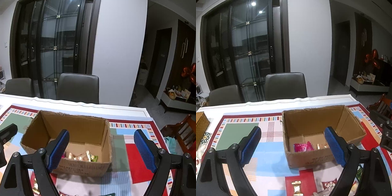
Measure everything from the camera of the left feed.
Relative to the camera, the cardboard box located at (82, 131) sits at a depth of 33 centimeters.
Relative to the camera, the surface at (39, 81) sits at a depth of 146 centimeters.
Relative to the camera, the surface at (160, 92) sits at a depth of 221 centimeters.
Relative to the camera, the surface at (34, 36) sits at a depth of 114 centimeters.
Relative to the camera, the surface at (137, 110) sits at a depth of 63 centimeters.
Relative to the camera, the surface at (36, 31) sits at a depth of 108 centimeters.
